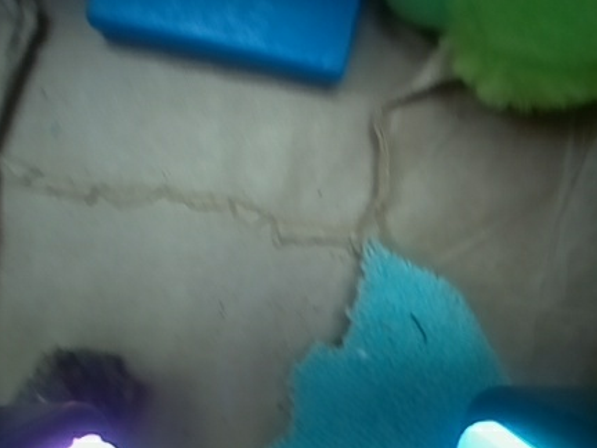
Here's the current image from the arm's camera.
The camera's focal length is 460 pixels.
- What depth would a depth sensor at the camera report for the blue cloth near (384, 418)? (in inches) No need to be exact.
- 4 inches.
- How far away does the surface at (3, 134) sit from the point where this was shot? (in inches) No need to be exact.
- 4 inches.
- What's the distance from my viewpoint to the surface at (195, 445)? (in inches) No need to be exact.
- 5 inches.
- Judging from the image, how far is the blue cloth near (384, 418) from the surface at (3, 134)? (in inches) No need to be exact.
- 5 inches.
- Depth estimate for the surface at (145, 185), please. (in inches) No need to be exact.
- 5 inches.
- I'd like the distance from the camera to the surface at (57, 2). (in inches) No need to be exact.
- 5 inches.
